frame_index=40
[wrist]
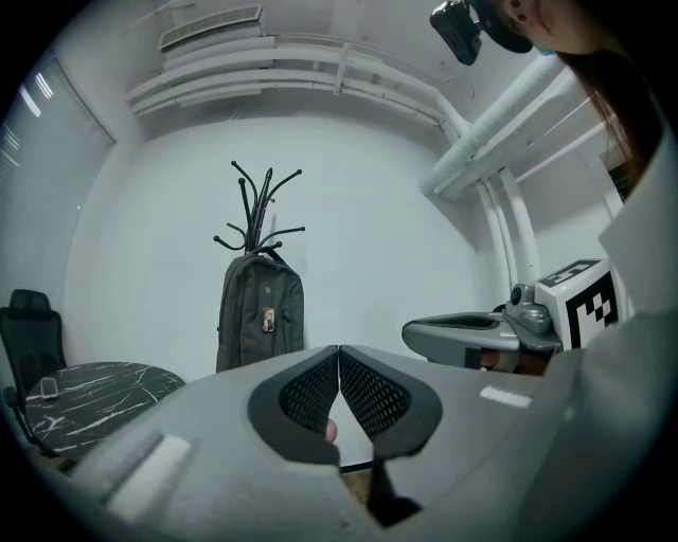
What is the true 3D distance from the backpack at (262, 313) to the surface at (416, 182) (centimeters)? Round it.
142 centimetres

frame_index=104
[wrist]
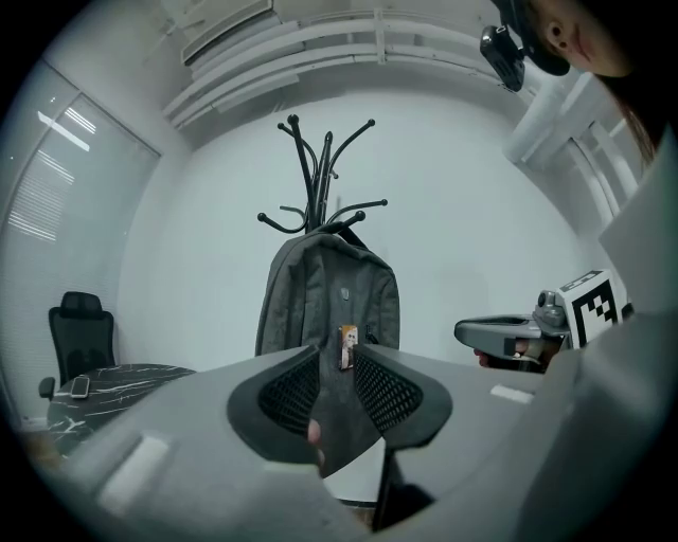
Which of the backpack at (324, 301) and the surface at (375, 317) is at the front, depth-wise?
the backpack at (324, 301)

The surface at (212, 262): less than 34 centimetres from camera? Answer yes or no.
no

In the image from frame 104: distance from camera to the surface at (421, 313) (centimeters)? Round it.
53 centimetres

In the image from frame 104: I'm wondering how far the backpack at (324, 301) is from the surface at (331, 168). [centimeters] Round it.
39 centimetres

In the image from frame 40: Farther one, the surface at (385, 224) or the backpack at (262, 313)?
the surface at (385, 224)

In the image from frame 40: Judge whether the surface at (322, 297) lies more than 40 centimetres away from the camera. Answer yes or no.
yes

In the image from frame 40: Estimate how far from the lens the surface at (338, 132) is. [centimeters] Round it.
112 centimetres

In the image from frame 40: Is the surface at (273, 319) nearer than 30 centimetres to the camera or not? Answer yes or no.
no

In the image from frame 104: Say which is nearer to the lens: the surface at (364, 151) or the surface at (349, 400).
the surface at (349, 400)

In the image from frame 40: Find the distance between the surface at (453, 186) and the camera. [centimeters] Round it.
103 centimetres

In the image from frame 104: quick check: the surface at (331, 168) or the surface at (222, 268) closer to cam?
the surface at (331, 168)

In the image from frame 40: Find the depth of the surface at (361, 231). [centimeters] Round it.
94 centimetres

